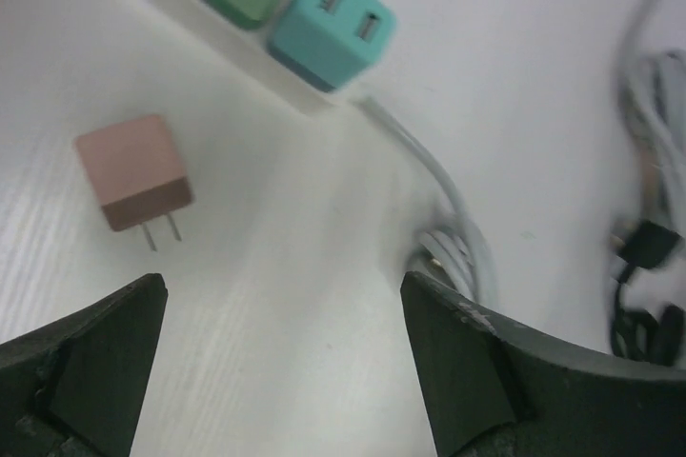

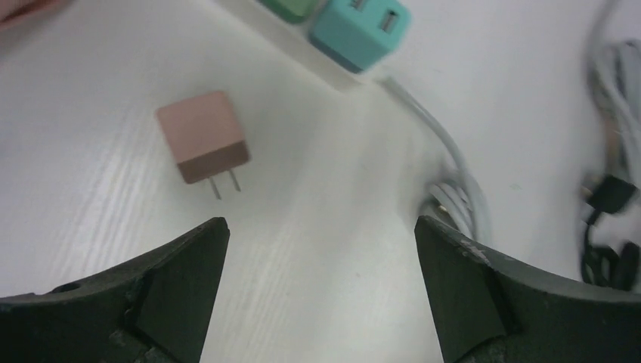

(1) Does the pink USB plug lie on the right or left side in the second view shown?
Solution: Left
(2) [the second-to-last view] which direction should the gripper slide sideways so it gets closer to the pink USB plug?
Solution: Left
